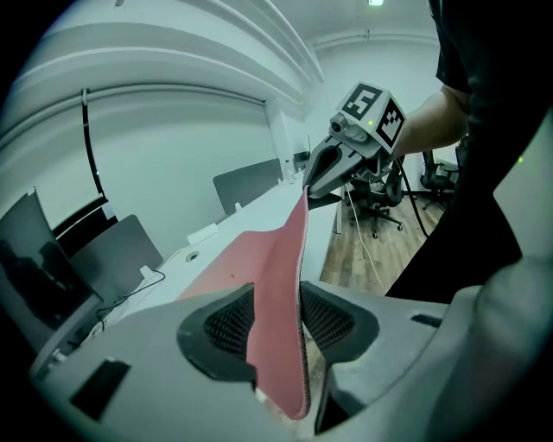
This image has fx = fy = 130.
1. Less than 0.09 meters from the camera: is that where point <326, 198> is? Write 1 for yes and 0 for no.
0
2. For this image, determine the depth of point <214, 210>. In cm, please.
Roughly 96.4 centimeters from the viewpoint.
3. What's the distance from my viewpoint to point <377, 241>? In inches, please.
About 49.9 inches from the camera.
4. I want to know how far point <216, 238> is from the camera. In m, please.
Estimated at 0.565 meters.
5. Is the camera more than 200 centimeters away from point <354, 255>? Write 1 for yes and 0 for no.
0
